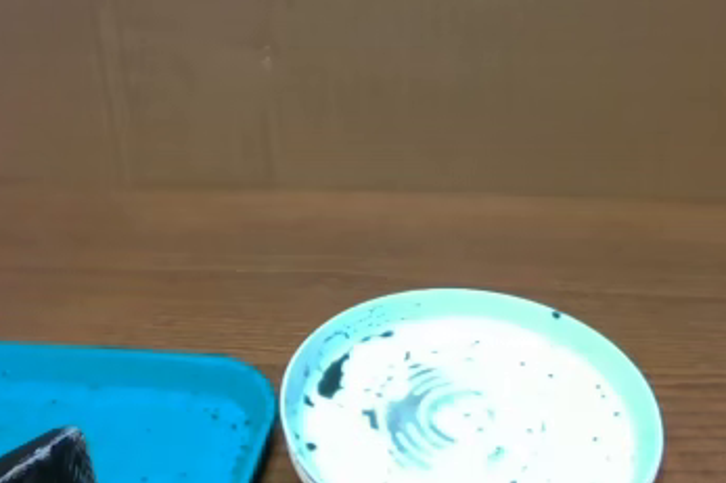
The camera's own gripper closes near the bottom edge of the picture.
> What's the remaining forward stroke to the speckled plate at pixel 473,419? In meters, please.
roughly 0.199 m
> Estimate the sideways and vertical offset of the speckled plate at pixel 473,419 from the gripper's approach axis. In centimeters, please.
2.9 cm to the right; 16.5 cm down
